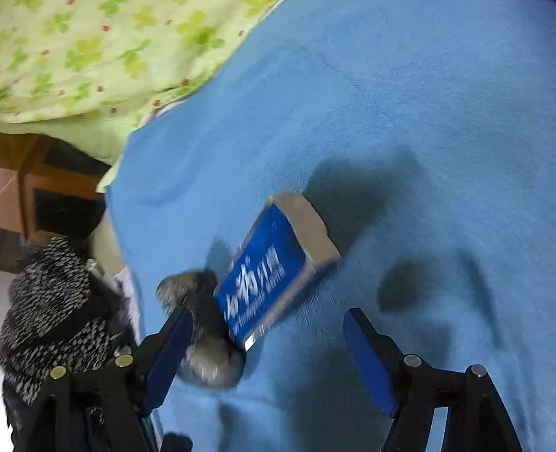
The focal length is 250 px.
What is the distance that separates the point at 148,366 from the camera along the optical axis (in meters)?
0.07

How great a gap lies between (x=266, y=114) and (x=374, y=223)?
159 millimetres

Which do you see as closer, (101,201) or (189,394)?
(189,394)

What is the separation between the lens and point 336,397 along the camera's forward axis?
12.6 cm

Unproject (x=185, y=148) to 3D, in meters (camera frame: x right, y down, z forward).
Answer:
(-0.140, -0.121, 0.355)

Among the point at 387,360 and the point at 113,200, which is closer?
the point at 387,360

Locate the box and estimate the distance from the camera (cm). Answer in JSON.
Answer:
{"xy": [282, 273], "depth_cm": 13.0}

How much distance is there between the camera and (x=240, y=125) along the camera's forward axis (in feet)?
0.87

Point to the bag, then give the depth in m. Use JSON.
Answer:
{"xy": [204, 334], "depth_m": 0.189}

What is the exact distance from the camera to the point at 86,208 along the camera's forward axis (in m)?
0.72

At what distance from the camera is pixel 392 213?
0.13 metres

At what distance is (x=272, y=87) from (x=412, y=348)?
253mm

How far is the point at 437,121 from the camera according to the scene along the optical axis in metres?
0.11

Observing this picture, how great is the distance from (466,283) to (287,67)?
0.24 meters

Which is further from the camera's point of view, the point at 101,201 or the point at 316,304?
the point at 101,201

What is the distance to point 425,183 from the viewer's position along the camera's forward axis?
0.378 feet

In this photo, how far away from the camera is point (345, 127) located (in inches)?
6.29

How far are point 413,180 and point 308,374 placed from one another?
0.447 feet

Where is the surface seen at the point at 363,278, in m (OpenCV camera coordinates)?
(0.048, 0.029, 0.134)
